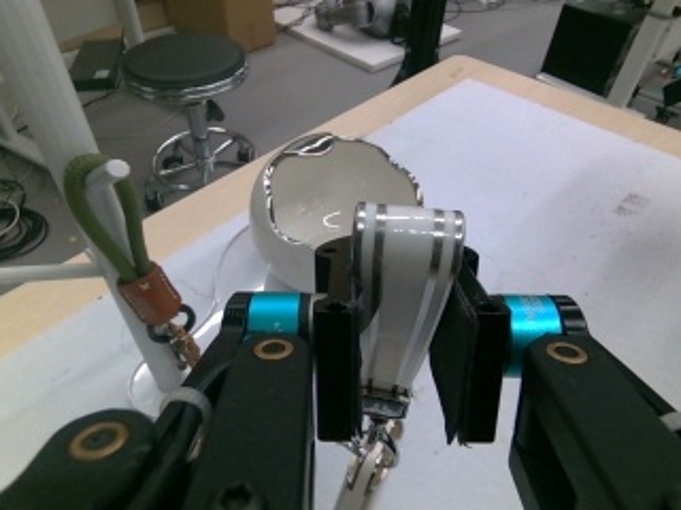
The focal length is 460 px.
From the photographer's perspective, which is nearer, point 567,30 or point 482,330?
point 482,330

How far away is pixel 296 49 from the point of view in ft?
7.711

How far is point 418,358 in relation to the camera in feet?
0.342

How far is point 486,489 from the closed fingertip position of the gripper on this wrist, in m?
0.242

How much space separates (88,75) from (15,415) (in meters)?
2.064

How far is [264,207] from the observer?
0.322m

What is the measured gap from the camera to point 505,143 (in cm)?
58.1

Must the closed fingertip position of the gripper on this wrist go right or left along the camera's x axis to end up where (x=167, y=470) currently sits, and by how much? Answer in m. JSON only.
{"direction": "left", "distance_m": 0.032}

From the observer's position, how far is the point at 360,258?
0.285 ft

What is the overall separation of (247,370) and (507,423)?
1.002ft

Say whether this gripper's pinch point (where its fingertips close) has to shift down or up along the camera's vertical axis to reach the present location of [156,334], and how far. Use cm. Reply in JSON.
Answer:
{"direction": "down", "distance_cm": 3.7}

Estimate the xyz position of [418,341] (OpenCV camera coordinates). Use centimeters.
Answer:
(1.6, 1.8, 9.8)

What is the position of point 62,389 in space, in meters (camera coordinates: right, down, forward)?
(-0.198, 0.096, 0.330)

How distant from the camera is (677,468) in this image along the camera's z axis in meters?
0.048

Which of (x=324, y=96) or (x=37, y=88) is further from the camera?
(x=324, y=96)

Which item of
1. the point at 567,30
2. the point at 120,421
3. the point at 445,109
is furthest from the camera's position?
the point at 567,30

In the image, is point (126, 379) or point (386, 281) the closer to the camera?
point (386, 281)

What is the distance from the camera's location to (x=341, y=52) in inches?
89.25

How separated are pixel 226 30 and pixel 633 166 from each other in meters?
2.112

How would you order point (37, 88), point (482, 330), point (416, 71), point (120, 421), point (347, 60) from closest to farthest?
point (120, 421) < point (482, 330) < point (37, 88) < point (416, 71) < point (347, 60)

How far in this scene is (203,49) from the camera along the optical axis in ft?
3.985

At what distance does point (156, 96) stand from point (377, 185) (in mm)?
933

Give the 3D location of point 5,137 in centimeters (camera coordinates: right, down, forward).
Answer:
(-113.3, -40.0, 156.7)

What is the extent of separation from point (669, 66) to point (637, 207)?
1.942 metres

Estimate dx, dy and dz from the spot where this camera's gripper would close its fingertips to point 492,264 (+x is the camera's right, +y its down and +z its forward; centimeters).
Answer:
(13.1, 0.1, 31.8)

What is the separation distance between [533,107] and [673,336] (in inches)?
15.30

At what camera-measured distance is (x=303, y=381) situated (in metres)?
0.064
